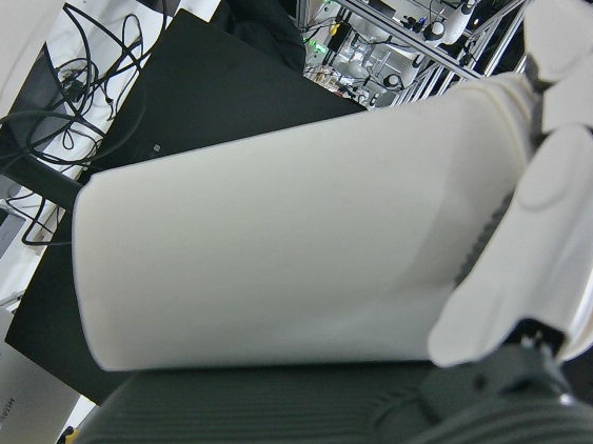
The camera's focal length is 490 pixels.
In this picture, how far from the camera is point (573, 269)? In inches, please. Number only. 2.9
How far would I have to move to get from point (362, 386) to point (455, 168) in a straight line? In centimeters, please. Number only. 4.9
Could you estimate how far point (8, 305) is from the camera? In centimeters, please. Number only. 87.9
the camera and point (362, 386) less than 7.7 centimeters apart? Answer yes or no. no
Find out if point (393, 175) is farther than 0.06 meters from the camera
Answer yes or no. yes
